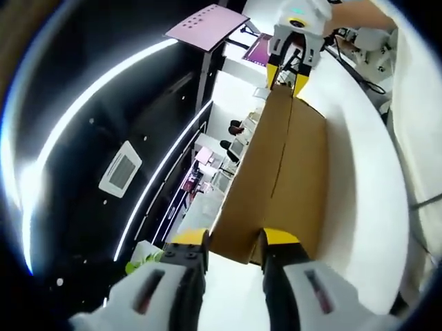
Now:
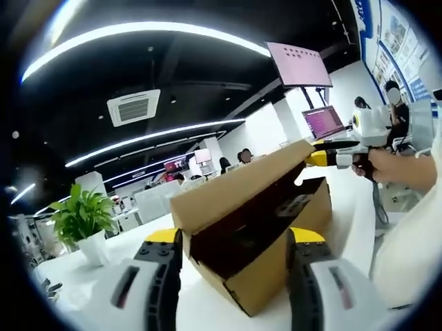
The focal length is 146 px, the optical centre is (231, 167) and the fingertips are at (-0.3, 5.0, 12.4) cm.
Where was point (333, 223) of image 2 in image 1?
[332, 130]
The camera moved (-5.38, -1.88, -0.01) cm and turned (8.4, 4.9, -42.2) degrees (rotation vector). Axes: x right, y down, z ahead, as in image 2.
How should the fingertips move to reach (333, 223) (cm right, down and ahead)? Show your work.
In image 1: (332, 130)
Lens distortion: too large to triangulate
Estimated depth ~ 23.5 cm
Right of the camera ~ 21.7 cm
Down from the camera ~ 12.0 cm
Offset = (right, down, depth) - fingertips = (21.7, 12.0, 23.5) - (-0.3, 5.0, 12.4) = (22.0, 7.0, 11.1) cm
Would the fingertips close on that exact spot? no
